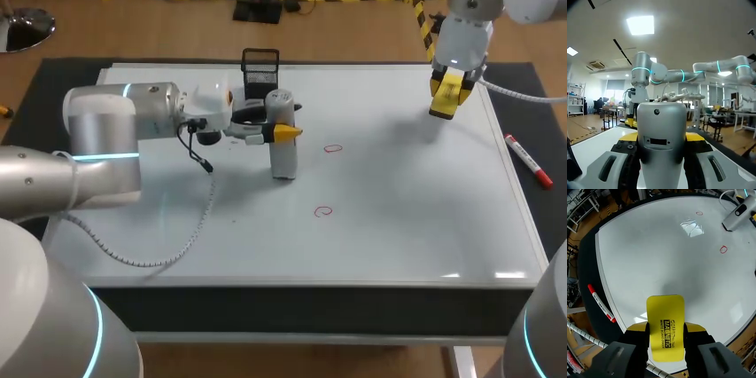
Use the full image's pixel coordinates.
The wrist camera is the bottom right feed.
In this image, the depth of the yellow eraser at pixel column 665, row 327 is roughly 105 millimeters.
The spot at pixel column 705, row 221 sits 208 millimeters from the camera.
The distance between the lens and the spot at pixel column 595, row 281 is 208 millimeters.
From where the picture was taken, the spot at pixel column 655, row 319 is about 108 millimeters away.
